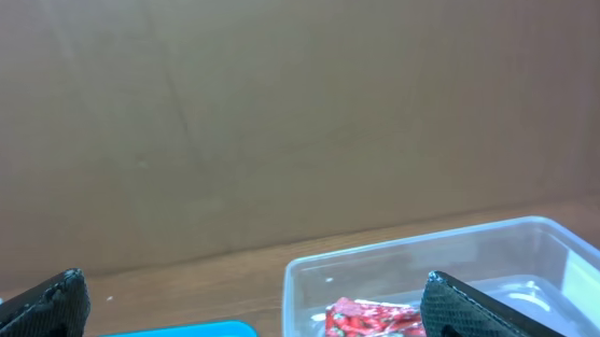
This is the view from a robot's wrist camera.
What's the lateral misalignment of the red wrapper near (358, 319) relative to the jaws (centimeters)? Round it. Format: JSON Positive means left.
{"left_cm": -12}

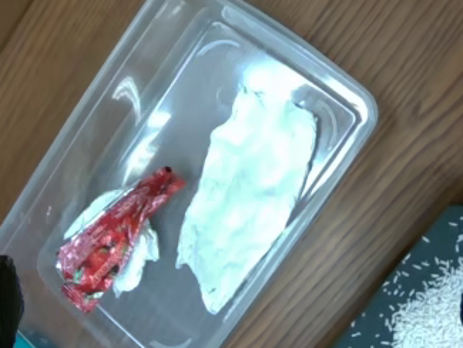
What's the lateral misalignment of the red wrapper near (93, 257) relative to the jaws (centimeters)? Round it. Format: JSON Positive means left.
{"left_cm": 13}

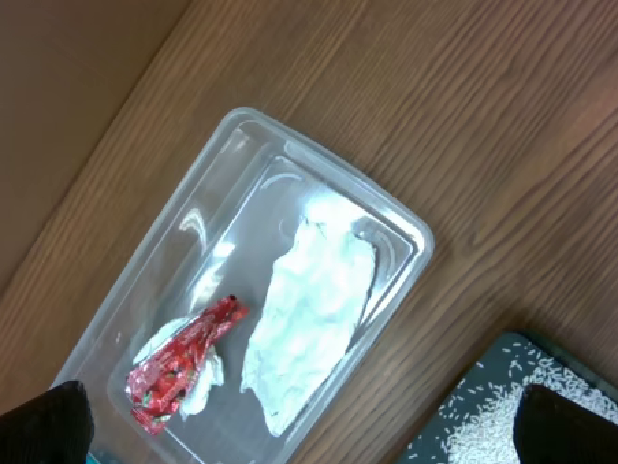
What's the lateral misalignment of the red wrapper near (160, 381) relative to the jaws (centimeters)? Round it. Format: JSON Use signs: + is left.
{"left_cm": 13}

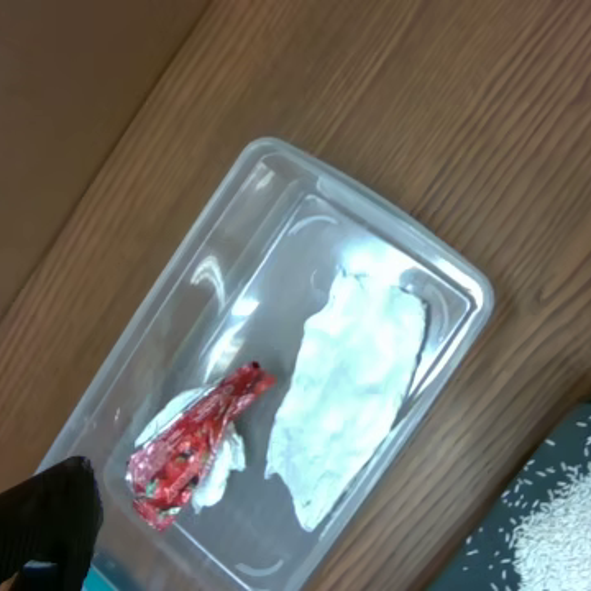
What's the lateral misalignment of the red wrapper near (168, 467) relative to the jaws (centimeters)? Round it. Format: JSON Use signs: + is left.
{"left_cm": 14}

